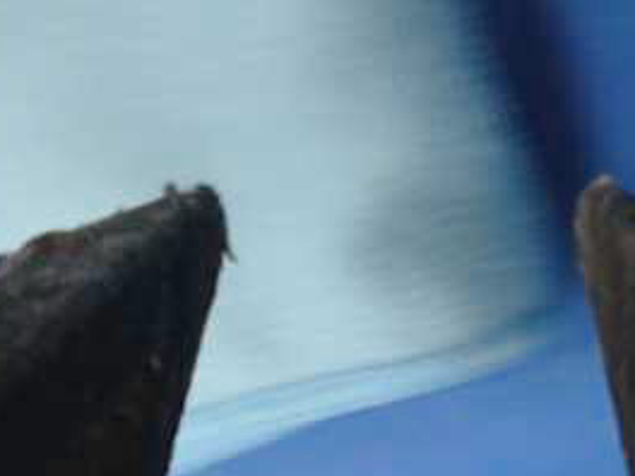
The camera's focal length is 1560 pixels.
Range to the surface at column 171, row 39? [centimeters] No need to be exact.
Around 20 centimeters.
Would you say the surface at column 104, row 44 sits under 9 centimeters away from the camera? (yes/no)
No.
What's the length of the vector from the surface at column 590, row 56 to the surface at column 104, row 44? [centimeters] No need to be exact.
I'd say 6 centimeters.
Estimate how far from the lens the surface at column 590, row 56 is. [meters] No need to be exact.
I'd say 0.19 meters.
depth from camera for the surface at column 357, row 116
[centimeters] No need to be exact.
19 centimeters, roughly.
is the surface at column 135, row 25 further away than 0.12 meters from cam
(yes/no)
Yes.
